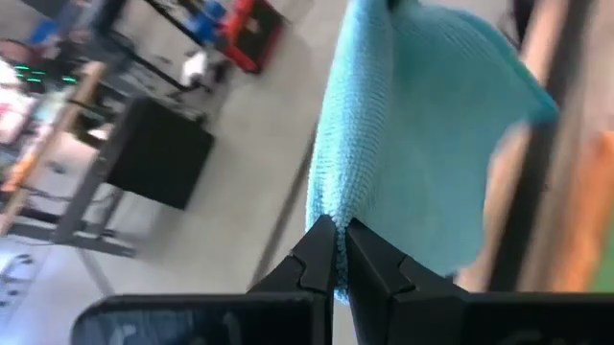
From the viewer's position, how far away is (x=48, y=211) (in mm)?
2429

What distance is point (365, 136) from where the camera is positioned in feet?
0.340

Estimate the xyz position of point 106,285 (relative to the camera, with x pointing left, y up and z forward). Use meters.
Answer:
(1.630, -0.878, 2.460)

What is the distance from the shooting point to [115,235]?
2.684 metres

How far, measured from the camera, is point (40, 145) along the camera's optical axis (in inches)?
75.81

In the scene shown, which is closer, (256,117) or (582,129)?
(582,129)

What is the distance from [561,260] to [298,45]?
216.0cm

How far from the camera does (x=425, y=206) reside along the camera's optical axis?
0.144 meters

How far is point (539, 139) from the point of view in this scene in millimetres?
255

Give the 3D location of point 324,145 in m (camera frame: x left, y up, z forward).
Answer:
(-0.005, 0.011, 0.109)

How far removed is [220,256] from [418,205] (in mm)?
1799

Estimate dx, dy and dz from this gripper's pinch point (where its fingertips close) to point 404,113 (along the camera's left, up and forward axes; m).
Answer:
(-0.032, 0.047, 0.028)

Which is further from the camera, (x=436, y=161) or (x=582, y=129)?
(x=582, y=129)

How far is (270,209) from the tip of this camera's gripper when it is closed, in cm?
160.0

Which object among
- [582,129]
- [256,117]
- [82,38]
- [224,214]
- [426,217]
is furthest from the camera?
[82,38]

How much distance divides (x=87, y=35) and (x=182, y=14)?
0.763 m

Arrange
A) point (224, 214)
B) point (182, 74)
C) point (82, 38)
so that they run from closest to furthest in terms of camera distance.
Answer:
point (224, 214)
point (82, 38)
point (182, 74)

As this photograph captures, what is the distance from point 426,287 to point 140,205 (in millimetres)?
2956

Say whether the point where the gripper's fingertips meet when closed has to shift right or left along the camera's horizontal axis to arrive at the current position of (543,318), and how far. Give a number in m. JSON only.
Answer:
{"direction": "right", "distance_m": 0.017}

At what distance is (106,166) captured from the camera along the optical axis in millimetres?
1815

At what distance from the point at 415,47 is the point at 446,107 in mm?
36

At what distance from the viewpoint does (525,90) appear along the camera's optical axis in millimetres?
178

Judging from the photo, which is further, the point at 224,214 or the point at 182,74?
the point at 182,74

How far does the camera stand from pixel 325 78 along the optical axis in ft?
5.978

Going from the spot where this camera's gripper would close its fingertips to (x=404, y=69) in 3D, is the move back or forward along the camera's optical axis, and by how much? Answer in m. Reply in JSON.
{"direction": "forward", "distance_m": 0.027}

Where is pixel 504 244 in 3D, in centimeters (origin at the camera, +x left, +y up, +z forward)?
(-15.1, -5.4, 24.0)

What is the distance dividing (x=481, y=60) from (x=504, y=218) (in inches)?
5.78
